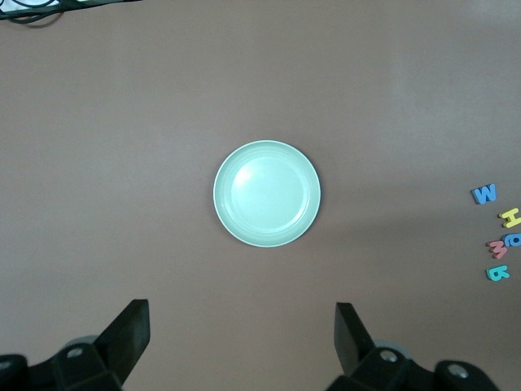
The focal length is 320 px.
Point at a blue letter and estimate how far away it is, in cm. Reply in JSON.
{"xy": [485, 193], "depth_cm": 59.5}
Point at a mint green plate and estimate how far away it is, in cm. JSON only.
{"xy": [266, 186], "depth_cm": 60.7}
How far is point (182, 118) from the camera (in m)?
0.607
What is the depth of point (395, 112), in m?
0.591
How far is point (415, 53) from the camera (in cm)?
58.1
